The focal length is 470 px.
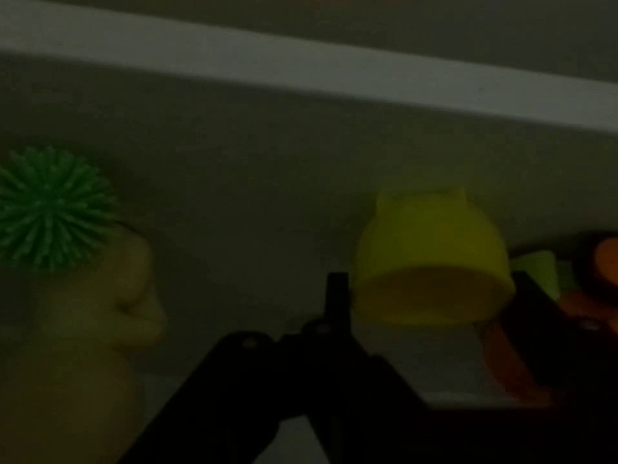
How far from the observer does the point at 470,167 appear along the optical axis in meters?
0.149

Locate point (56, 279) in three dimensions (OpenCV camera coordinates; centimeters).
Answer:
(-8.8, 1.7, 17.2)

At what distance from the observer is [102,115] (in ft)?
0.456

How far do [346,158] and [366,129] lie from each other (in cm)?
1.4

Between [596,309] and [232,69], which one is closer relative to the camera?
[232,69]

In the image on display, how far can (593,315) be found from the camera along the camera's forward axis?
6.70 inches

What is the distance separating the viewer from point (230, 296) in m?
0.248

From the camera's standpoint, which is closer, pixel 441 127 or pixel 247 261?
pixel 441 127

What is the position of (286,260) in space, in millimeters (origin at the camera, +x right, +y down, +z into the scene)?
(-10, 12, 210)

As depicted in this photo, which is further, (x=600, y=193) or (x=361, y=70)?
(x=600, y=193)

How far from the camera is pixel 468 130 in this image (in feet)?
0.445

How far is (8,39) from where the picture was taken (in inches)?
4.85

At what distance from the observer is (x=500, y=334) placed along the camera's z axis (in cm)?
19.2

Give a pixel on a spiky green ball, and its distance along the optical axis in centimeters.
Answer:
(45, 209), 14.0 centimeters

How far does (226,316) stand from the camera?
10.81 inches

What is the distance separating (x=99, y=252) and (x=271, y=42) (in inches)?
3.50

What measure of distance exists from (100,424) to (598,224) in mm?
193

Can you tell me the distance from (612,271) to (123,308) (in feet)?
0.598
